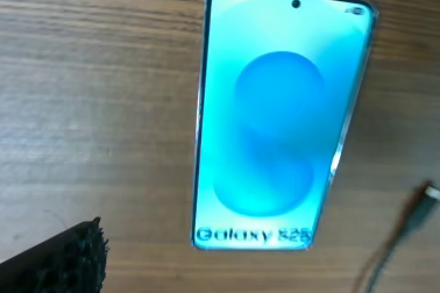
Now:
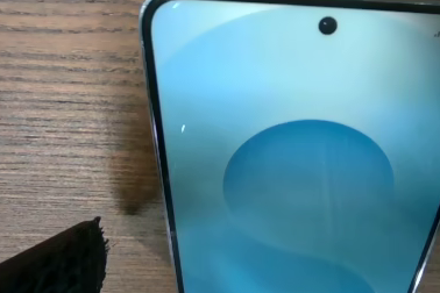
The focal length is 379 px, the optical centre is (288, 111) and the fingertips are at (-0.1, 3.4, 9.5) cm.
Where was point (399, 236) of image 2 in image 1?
[323, 121]
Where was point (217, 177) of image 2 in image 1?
[232, 83]
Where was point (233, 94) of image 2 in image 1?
[247, 36]
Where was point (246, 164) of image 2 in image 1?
[249, 76]
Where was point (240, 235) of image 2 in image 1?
[239, 124]
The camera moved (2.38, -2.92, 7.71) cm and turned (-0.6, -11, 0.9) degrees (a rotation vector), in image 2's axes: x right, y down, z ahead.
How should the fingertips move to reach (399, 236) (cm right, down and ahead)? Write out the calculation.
Match in image 1: (323, 121)
Lens distortion: small
With the camera's turn undone = (323, 121) rotated by (0.6, 11, -0.9) degrees = (399, 116)
Shift in y = 116 - 236 = -120 px
Pixels from centre = 116 - 111 = 5 px
Depth = (focal length · move down - pixels from centre · move ahead) / shift = (379 · (-2.92) - 5 · 7.71) / (-120) = (-1106.68 - 38.55) / (-120) = -1145.23 / (-120) = 9.5 cm
Right of the camera = (x - centre x) · depth / focal length = (399 - 288) · 9.5 / 379 = 2.8 cm
Down from the camera = (y - centre y) · depth / focal length = (236 - 111) · 9.5 / 379 = 3.1 cm
From the fingertips = (right, down, depth) - fingertips = (2.8, 3.1, 9.5) - (-0.1, 3.4, 9.5) = (2.9, -0.3, 0.0) cm
Would the fingertips close on that exact spot? maybe
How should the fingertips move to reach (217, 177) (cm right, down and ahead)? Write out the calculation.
Match in image 1: (232, 83)
Lens distortion: small
With the camera's turn undone = (232, 83) rotated by (0.6, 11, -0.9) degrees = (305, 80)
Shift in y = 80 - 177 = -97 px
Pixels from centre = 80 - 111 = -31 px
Depth = (focal length · move down - pixels from centre · move ahead) / shift = (379 · (-2.92) - (-31) · 7.71) / (-97) = (-1106.68 - (-239.01)) / (-97) = -867.67 / (-97) = 8.9 cm
Right of the camera = (x - centre x) · depth / focal length = (217 - 288) · 8.9 / 379 = -1.7 cm
Down from the camera = (y - centre y) · depth / focal length = (177 - 111) · 8.9 / 379 = 1.5 cm
From the fingertips = (right, down, depth) - fingertips = (-1.7, 1.5, 8.9) - (-0.1, 3.4, 9.5) = (-1.6, -1.9, -0.6) cm
Would the fingertips close on that exact spot? no
